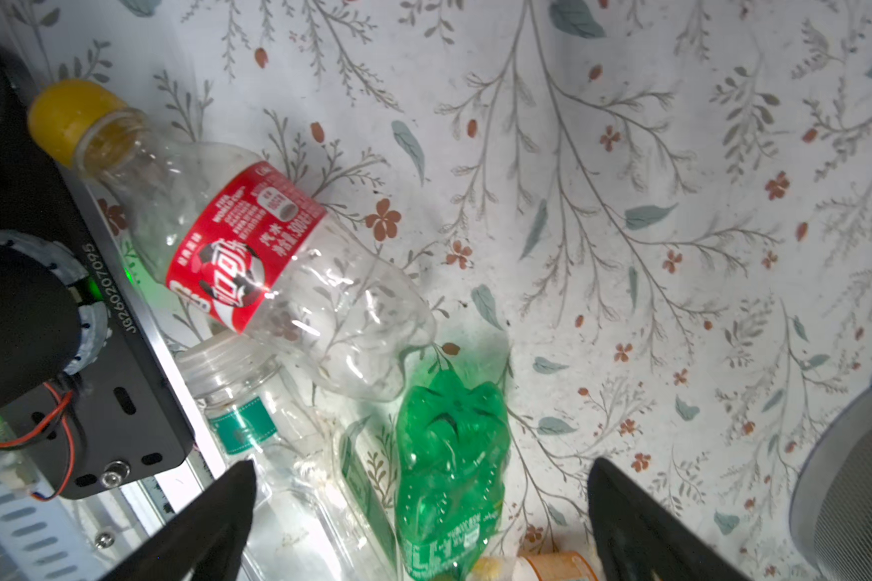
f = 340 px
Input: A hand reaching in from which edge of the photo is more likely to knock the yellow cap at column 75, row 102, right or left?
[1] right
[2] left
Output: 2
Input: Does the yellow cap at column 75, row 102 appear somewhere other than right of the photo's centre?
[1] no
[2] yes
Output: 2
